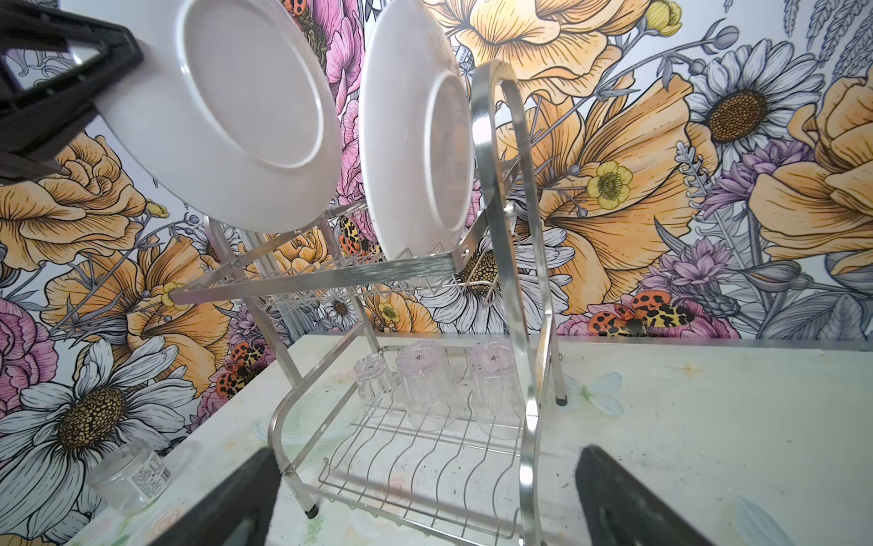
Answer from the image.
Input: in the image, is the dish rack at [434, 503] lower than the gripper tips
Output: yes
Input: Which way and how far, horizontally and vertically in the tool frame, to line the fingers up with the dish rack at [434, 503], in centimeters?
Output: 1.2 centimeters to the right, then 31.5 centimeters down
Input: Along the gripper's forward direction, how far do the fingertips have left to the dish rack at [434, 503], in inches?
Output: 6.8 inches
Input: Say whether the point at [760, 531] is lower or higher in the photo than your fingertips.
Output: lower
